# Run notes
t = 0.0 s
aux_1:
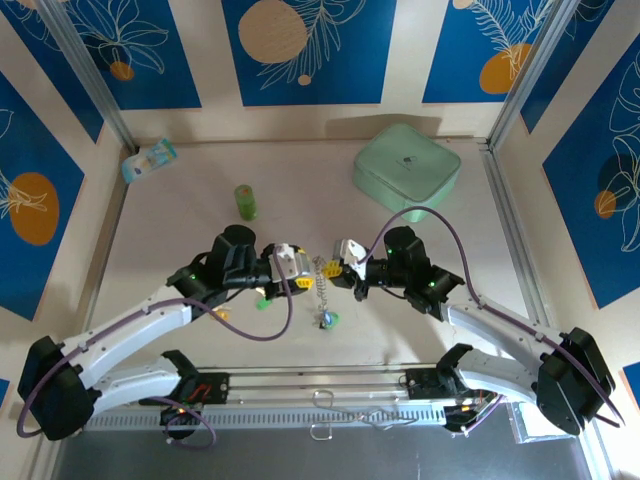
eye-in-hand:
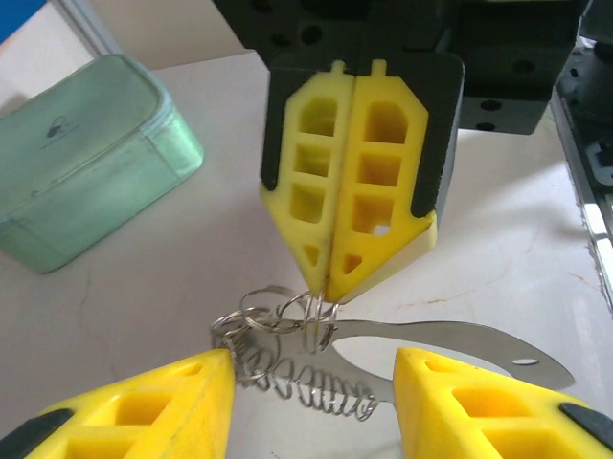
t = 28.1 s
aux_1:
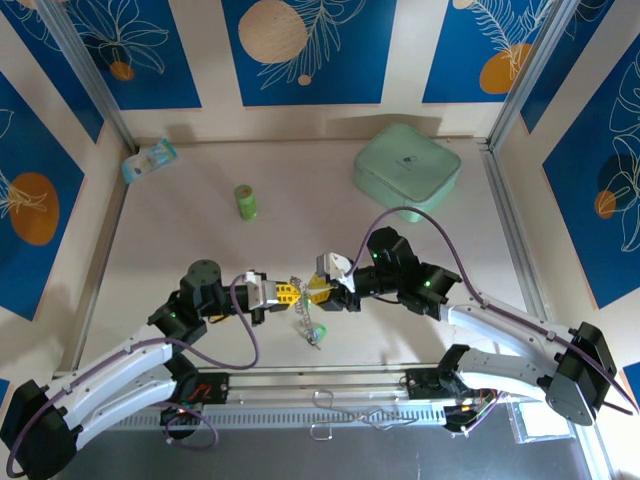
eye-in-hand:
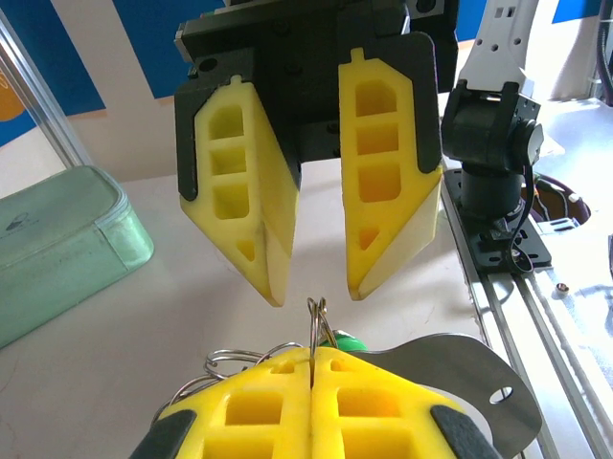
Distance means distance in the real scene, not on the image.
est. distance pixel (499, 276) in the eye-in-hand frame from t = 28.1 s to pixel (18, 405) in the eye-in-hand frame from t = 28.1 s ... 48 cm
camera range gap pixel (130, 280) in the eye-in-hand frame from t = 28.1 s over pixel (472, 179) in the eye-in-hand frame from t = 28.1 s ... 9 cm
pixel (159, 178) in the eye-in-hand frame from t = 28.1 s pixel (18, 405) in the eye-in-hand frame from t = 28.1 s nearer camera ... pixel (18, 405) in the eye-in-hand frame from t = 28.1 s
